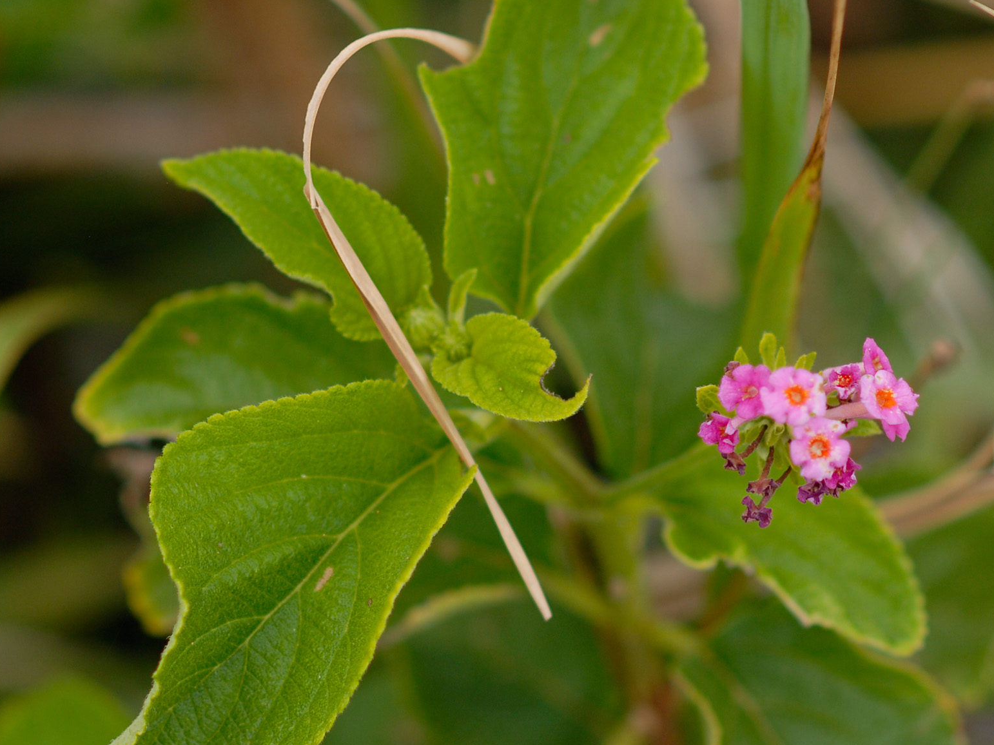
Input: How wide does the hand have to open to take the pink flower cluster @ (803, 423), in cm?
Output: Around 2.1 centimetres.
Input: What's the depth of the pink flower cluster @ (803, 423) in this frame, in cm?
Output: Around 17.5 centimetres.
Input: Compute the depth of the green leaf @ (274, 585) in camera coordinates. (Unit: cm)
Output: Around 18.2 centimetres.
